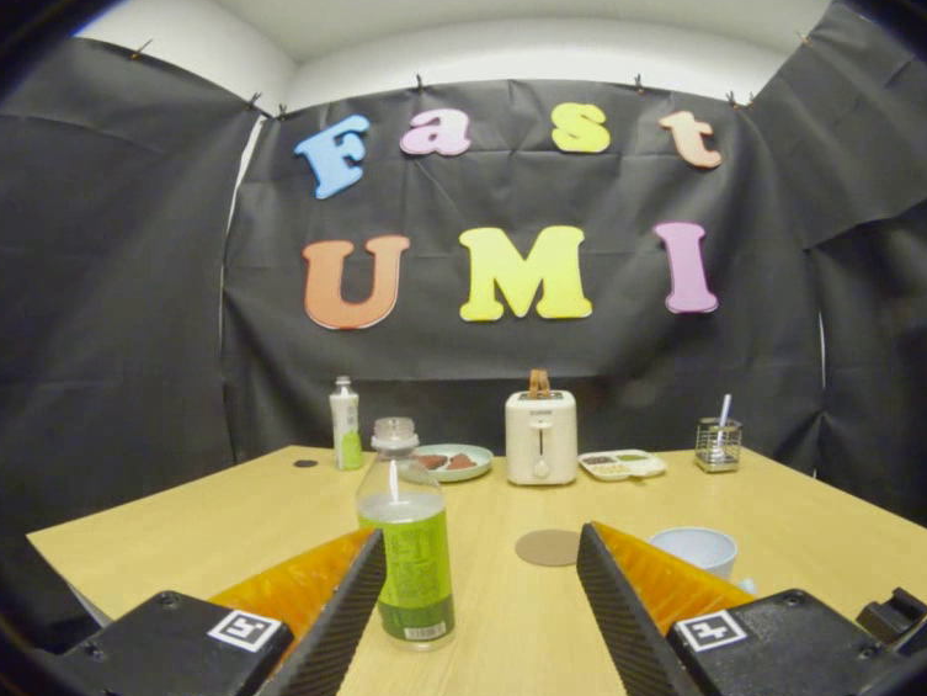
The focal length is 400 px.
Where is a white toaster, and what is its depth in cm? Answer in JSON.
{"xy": [541, 437], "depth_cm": 64.8}
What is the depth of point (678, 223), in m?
0.920
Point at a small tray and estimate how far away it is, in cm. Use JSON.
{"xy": [623, 465], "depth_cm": 69.3}
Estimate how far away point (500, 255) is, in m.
0.966
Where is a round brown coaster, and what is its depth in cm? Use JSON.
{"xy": [548, 547], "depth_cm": 40.3}
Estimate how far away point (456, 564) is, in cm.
37.0
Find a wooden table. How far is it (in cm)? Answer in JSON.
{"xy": [207, 527], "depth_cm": 38.6}
